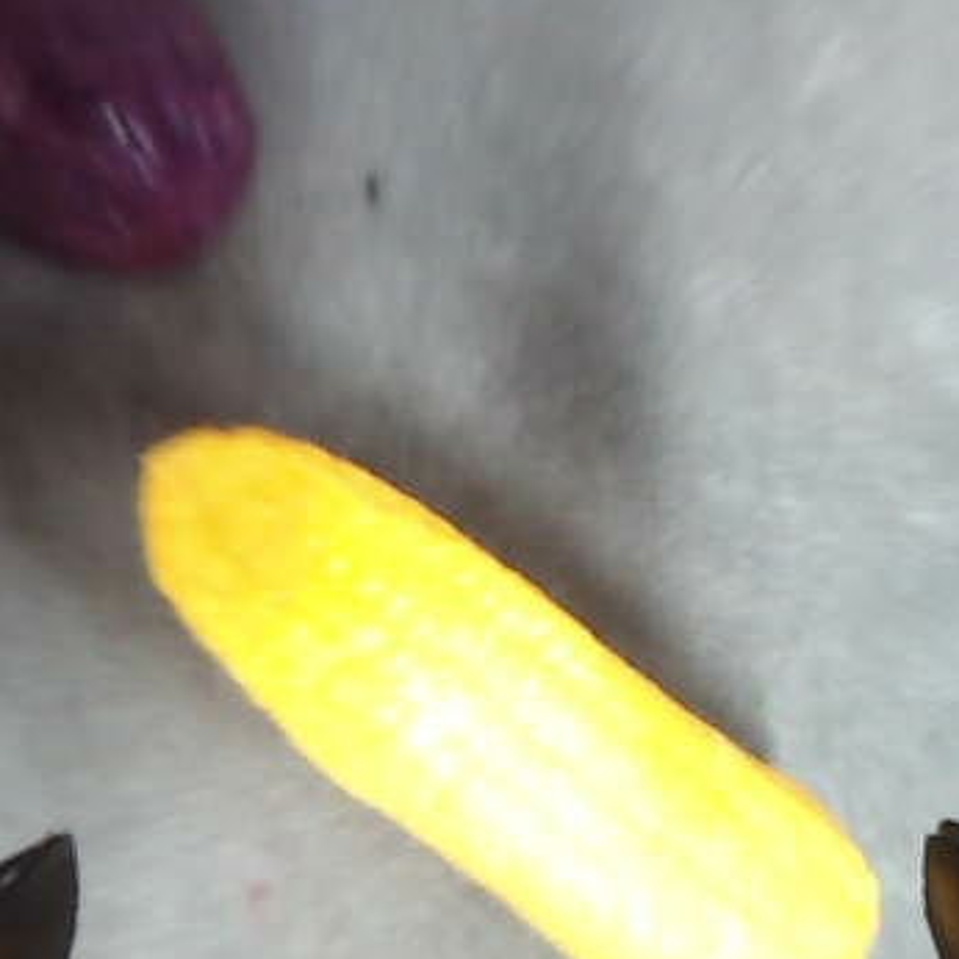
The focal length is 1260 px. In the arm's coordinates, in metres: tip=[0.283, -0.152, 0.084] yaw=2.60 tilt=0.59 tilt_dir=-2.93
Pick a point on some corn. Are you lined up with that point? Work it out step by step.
Corn: at (500, 738)
Spot straight below the gripper: (301, 800)
Error right in the image ≈ 0.015 m
Error up in the image ≈ 0.012 m
Image right, in the arm's axes = (cos(yaw), sin(yaw)) = (cos(2.60), sin(2.60)) = (-0.857, 0.516)
Image up, in the arm's axes = (-sin(yaw), cos(yaw)) = (-0.516, -0.857)
Move = error right × image right + error up × image up = 0.015 × (-0.857, 0.516) + 0.012 × (-0.516, -0.857) = (-0.019, -0.003) m
Target = tip + move = (0.283, -0.152) + (-0.019, -0.003) = (0.264, -0.155) m
Length of the move = √((-0.019)² + (-0.003)²) = 0.019 m
Lined up (within 0.02 m)? 0.019 < 0.02, so yes
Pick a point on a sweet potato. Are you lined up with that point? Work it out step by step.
Sweet potato: at (18, 90)
Spot straight below the gripper: (301, 800)
Error right in the image ≈ -0.045 m
Error up in the image ≈ 0.087 m
Image right, in the arm's axes = (cos(yaw), sin(yaw)) = (cos(2.60), sin(2.60)) = (-0.857, 0.516)
Image up, in the arm's axes = (-sin(yaw), cos(yaw)) = (-0.516, -0.857)
Move = error right × image right + error up × image up = -0.045 × (-0.857, 0.516) + 0.087 × (-0.516, -0.857) = (-0.006, -0.098) m
Target = tip + move = (0.283, -0.152) + (-0.006, -0.098) = (0.277, -0.250) m
Length of the move = √((-0.006)² + (-0.098)²) = 0.098 m
Lined up (within 0.02 m)? 0.098 ≥ 0.02, so no
